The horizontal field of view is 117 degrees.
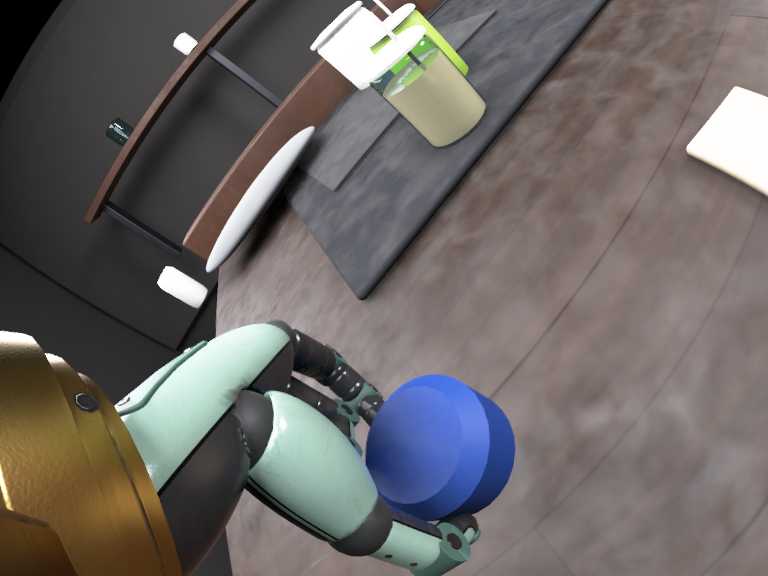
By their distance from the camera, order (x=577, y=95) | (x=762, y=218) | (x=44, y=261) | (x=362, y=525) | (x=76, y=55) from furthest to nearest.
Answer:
(x=44, y=261) > (x=76, y=55) > (x=577, y=95) > (x=762, y=218) > (x=362, y=525)

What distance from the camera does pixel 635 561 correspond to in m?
0.123

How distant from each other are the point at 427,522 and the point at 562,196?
27.7 cm

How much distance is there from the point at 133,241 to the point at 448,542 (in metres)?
2.513

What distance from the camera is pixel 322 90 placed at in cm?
107.5

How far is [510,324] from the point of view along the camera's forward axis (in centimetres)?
26.4

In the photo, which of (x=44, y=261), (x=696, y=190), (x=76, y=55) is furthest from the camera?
(x=44, y=261)

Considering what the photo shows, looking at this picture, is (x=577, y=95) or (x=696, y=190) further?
(x=577, y=95)

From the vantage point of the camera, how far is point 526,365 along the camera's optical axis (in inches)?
9.34

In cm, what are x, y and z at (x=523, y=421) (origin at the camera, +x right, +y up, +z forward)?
(8.9, -8.5, 21.7)

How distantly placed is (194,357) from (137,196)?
2402 mm

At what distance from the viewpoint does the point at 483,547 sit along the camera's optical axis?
0.186 metres

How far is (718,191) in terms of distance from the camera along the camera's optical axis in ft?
0.580

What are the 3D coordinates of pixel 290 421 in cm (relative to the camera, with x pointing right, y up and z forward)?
(-1.9, -2.8, 7.3)

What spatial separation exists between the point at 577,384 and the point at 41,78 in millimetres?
2770

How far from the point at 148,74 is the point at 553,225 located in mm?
2342

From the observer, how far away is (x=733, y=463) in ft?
0.367

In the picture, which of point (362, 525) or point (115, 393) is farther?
point (115, 393)

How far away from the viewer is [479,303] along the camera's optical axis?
0.297m

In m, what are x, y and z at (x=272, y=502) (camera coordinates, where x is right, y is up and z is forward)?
(-0.024, -0.046, 0.069)

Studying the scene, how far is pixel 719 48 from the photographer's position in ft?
0.664

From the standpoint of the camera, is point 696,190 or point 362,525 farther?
point 696,190

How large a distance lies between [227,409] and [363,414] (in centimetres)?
8.7
